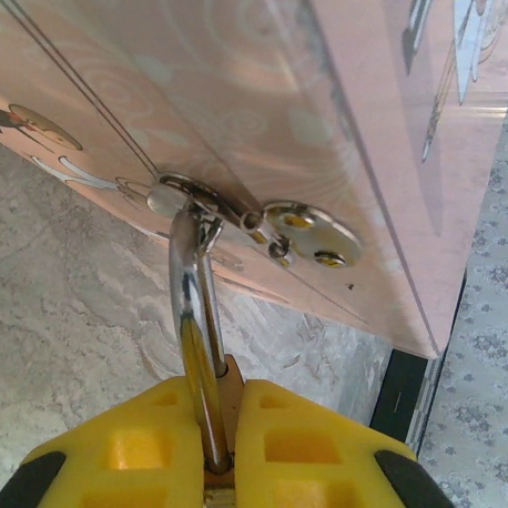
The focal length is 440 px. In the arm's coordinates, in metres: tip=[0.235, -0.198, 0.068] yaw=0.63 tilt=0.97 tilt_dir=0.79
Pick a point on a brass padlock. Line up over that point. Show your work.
Brass padlock: at (231, 392)
Spot straight below the gripper: (56, 331)
Gap right in the image: about -0.005 m, after correcting for the viewing angle (in raw pixels, the point is right of the landing spot)
Gap up in the image: about 0.010 m, after correcting for the viewing angle (in raw pixels, the point is below the landing spot)
Image right, in the arm's axes = (cos(yaw), sin(yaw)) = (cos(0.63), sin(0.63)) = (0.808, 0.589)
Image up, in the arm's axes = (-sin(yaw), cos(yaw)) = (-0.589, 0.808)
Move = gap right * image right + gap up * image up = -0.005 * (0.808, 0.589) + 0.010 * (-0.589, 0.808) = (-0.010, 0.005) m
Target = tip + move = (0.235, -0.198) + (-0.010, 0.005) = (0.225, -0.193) m
Length of the move = sqrt((-0.010)^2 + 0.005^2) = 0.011 m
Lined up to begin with (within 0.02 m)? 0.011 < 0.02, so yes
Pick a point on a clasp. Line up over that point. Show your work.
Clasp: at (311, 233)
Spot straight below the gripper: (56, 331)
Gap right in the image: about -0.001 m
Gap up in the image: about 0.041 m
Image right, in the arm's axes = (cos(yaw), sin(yaw)) = (cos(0.63), sin(0.63)) = (0.808, 0.589)
Image up, in the arm's axes = (-sin(yaw), cos(yaw)) = (-0.589, 0.808)
Move = gap right * image right + gap up * image up = -0.001 * (0.808, 0.589) + 0.041 * (-0.589, 0.808) = (-0.025, 0.033) m
Target = tip + move = (0.235, -0.198) + (-0.025, 0.033) = (0.210, -0.165) m
Length of the move = sqrt((-0.025)^2 + 0.033^2) = 0.041 m
Lined up to begin with (within 0.02 m)? 0.041 >= 0.02, so no
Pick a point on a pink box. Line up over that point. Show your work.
Pink box: at (294, 87)
Spot straight below the gripper: (56, 331)
Gap right in the image: about -0.026 m, after correcting for the viewing angle (in raw pixels, the point is right of the landing spot)
Gap up in the image: about 0.063 m
Image right, in the arm's axes = (cos(yaw), sin(yaw)) = (cos(0.63), sin(0.63)) = (0.808, 0.589)
Image up, in the arm's axes = (-sin(yaw), cos(yaw)) = (-0.589, 0.808)
Move = gap right * image right + gap up * image up = -0.026 * (0.808, 0.589) + 0.063 * (-0.589, 0.808) = (-0.058, 0.036) m
Target = tip + move = (0.235, -0.198) + (-0.058, 0.036) = (0.177, -0.162) m
Length of the move = sqrt((-0.058)^2 + 0.036^2) = 0.068 m
Lined up to begin with (within 0.02 m)? 0.068 >= 0.02, so no
